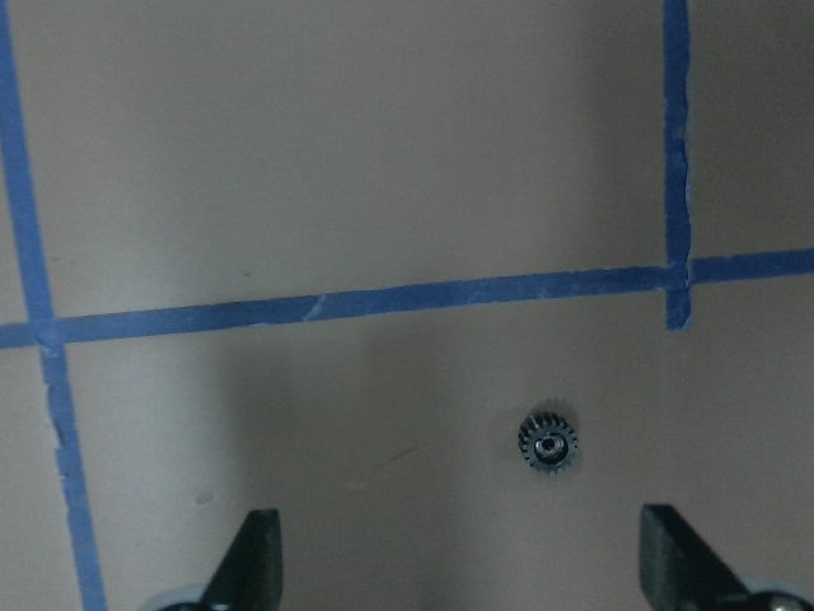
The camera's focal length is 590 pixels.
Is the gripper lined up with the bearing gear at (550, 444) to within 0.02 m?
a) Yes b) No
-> b
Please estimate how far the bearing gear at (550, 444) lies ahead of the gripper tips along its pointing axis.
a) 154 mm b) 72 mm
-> b
